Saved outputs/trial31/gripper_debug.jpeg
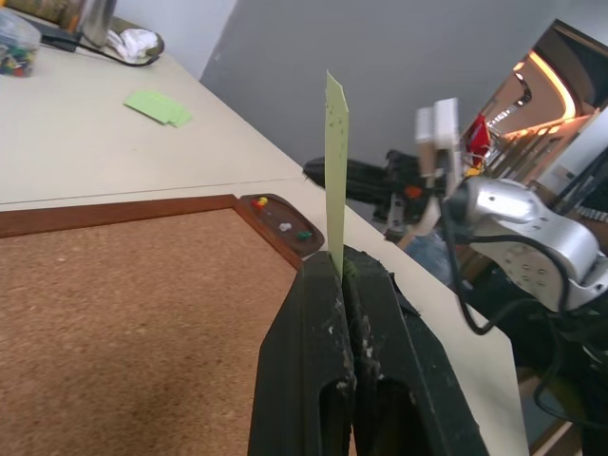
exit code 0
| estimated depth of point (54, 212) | 223 millimeters |
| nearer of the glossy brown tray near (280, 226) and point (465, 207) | Point (465, 207) |
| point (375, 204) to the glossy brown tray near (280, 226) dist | 103 millimeters |
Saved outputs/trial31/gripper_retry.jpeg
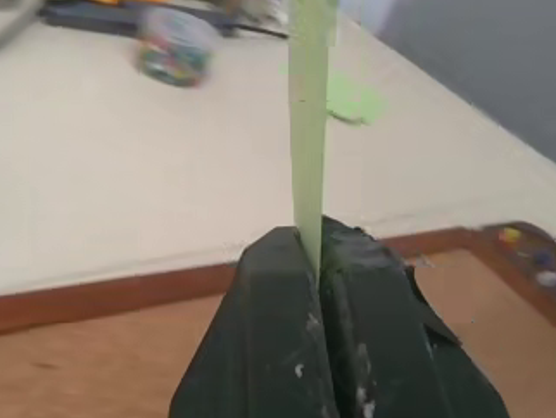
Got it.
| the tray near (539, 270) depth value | 484 millimeters |
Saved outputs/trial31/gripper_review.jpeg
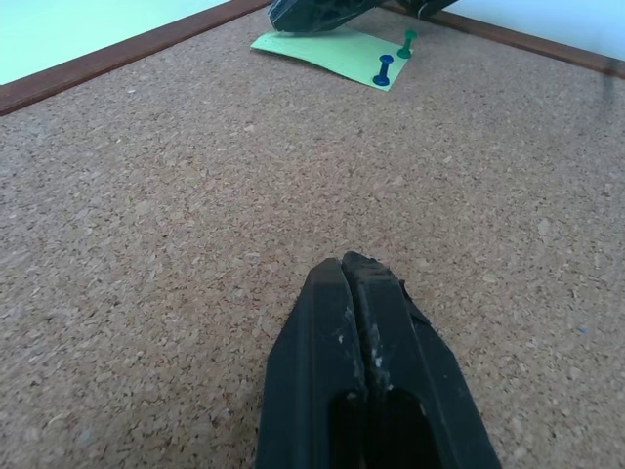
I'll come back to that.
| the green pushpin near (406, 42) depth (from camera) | 200 millimeters |
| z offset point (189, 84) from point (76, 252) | 62 millimeters |
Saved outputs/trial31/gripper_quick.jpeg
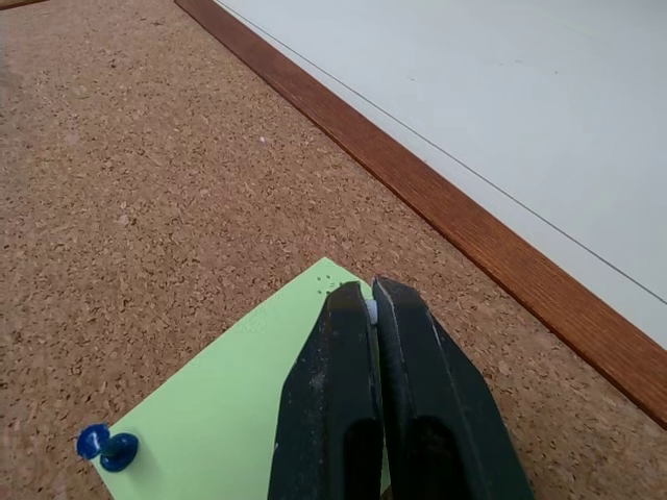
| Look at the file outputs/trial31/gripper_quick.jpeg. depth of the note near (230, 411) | 95 millimeters |
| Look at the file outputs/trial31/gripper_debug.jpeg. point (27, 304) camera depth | 171 millimeters |
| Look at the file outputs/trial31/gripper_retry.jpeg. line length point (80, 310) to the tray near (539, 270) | 333 millimeters |
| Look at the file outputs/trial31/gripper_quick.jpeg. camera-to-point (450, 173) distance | 163 millimeters |
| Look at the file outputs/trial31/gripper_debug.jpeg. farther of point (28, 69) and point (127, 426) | Point (28, 69) |
